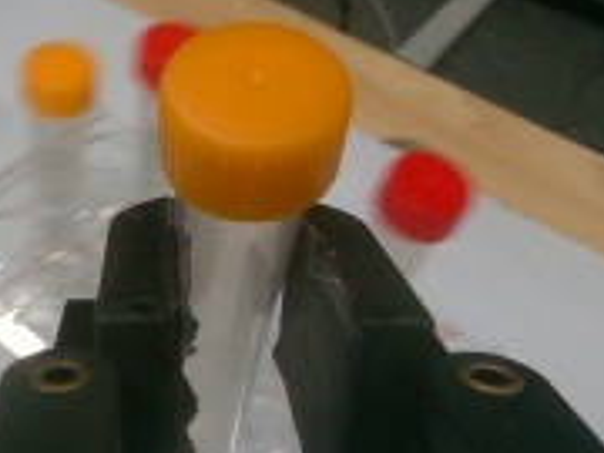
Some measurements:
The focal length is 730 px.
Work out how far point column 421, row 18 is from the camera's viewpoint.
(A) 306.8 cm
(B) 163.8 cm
(B) 163.8 cm
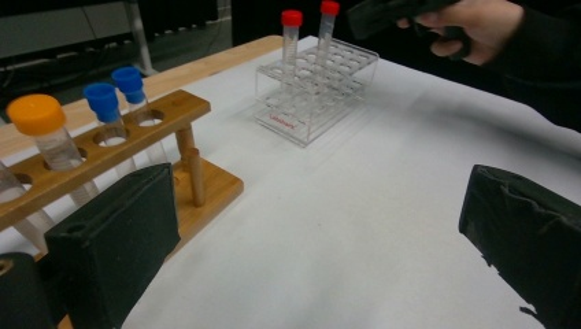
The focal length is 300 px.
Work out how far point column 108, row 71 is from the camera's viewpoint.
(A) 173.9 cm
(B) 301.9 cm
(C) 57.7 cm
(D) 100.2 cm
(A) 173.9 cm
